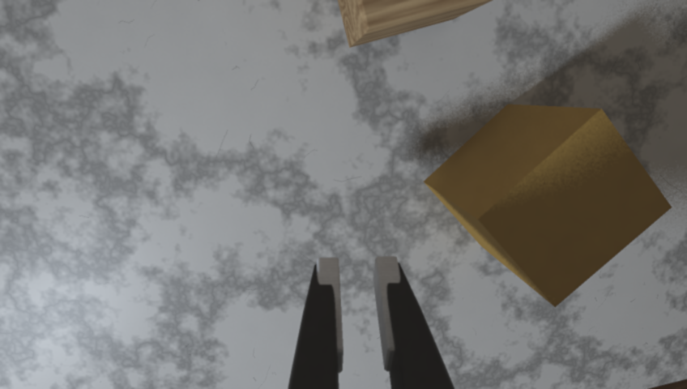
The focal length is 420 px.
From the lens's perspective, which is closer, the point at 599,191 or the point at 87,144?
the point at 599,191

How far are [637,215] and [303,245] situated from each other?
0.116 meters

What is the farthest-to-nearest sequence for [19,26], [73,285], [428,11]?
1. [73,285]
2. [19,26]
3. [428,11]

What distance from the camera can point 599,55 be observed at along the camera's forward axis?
169 millimetres

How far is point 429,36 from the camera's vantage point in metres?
0.161

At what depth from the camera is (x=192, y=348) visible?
0.180 meters

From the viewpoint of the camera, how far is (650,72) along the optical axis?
0.173 m

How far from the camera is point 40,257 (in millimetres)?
164

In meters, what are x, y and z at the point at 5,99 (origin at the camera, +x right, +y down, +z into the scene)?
(-0.120, -0.034, 0.150)

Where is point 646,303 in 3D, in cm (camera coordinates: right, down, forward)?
(14.2, 5.1, 19.9)

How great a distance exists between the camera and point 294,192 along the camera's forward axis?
0.169m

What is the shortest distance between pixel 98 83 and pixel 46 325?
3.92 inches

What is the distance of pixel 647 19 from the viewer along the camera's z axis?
0.551 feet

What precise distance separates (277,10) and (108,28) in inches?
2.34

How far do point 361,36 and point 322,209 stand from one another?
71 mm

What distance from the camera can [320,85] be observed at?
0.160m

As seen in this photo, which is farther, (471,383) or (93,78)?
(471,383)

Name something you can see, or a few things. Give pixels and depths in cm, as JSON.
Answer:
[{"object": "block", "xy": [549, 194], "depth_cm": 12.2}]
